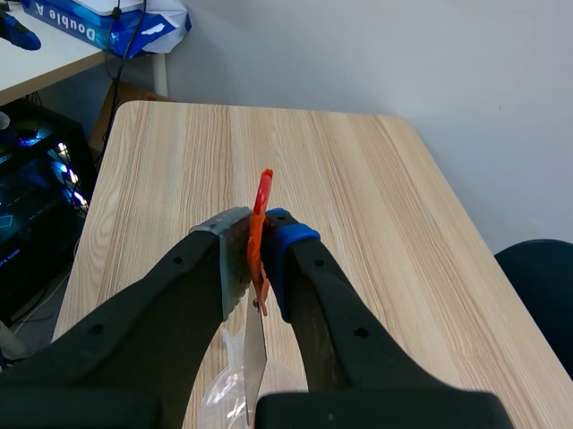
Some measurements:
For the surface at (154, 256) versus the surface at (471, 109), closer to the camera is the surface at (154, 256).
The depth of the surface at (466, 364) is 16.7 in.
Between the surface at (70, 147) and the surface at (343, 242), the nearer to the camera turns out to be the surface at (343, 242).
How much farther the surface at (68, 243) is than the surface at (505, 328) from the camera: 30.3 in.
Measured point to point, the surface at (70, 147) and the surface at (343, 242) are 36.0 in apart.
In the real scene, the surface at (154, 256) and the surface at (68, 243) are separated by 39.3 in, point to point.
